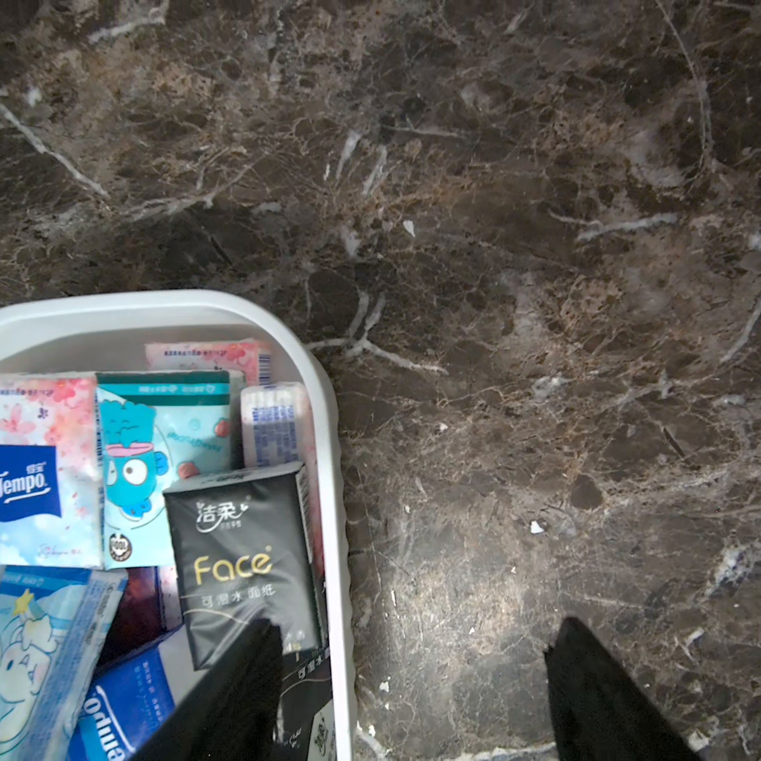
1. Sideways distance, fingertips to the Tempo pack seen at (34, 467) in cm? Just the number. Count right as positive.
-15
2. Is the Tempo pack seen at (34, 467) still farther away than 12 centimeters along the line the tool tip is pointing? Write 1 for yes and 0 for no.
0
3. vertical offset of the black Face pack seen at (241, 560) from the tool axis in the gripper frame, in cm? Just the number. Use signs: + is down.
3
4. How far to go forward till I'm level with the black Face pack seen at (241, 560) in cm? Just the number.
5
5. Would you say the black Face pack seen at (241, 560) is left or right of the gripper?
left
